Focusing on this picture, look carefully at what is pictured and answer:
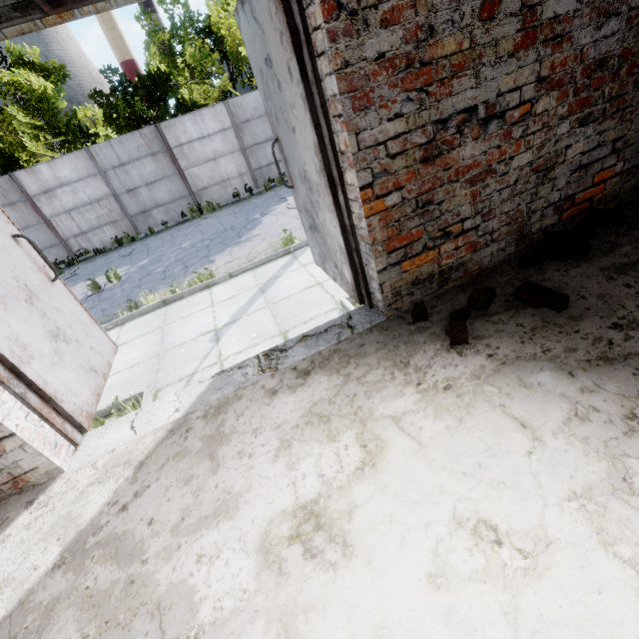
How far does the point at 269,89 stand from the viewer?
2449 mm

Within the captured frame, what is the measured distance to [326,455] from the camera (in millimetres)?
1638

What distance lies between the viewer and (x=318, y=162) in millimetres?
2135

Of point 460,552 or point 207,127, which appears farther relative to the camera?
point 207,127

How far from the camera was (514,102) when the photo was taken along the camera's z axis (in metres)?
1.98

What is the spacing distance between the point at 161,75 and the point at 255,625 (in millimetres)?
21487

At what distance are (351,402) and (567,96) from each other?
7.94 feet

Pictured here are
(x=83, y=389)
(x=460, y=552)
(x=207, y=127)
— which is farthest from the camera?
(x=207, y=127)

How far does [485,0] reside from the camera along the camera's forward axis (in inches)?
65.6

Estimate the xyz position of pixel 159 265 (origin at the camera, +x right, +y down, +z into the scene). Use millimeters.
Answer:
(-4957, -1683, 9883)

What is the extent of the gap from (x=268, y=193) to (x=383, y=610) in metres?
15.0

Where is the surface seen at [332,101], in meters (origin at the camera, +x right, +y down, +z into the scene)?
(0.07, -1.18, 1.73)

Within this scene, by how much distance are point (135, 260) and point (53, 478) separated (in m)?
10.8

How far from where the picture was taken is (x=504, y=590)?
41.6 inches

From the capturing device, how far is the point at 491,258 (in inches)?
98.4

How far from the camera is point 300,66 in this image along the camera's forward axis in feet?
5.84

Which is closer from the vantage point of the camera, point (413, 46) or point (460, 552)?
point (460, 552)

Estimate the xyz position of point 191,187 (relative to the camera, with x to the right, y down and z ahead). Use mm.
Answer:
(-5757, -5936, 14336)

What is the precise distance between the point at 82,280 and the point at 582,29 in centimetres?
1350

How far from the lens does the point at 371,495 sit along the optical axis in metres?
1.42

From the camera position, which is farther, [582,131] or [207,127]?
[207,127]

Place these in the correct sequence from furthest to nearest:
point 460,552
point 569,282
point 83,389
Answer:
point 83,389, point 569,282, point 460,552

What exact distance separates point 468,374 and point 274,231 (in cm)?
833
